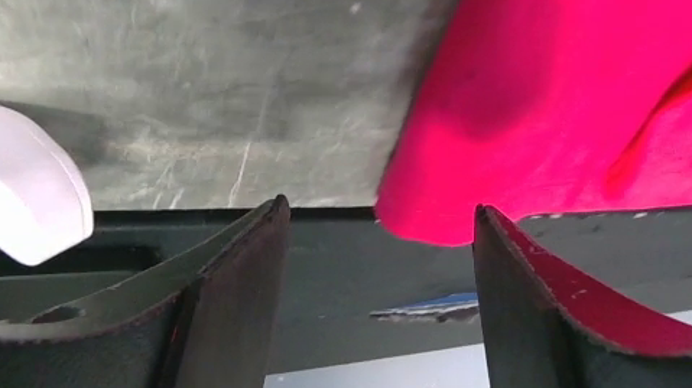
Advance the TCP 1.2 inches along its approach direction: would it remain short of the red cloth located at (653, 48)? Return a boolean.
true

